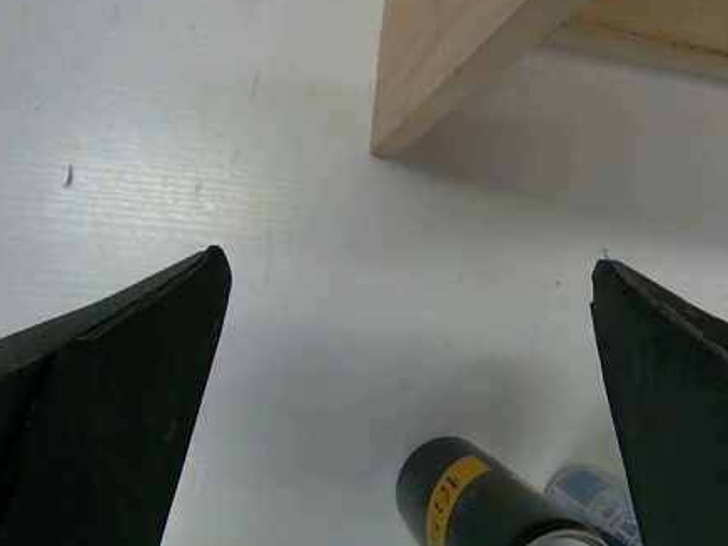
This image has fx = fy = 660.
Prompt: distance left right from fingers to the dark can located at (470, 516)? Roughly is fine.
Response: 0.02 m right.

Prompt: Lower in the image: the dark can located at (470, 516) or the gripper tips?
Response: The dark can located at (470, 516).

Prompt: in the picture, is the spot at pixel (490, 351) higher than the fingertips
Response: No.

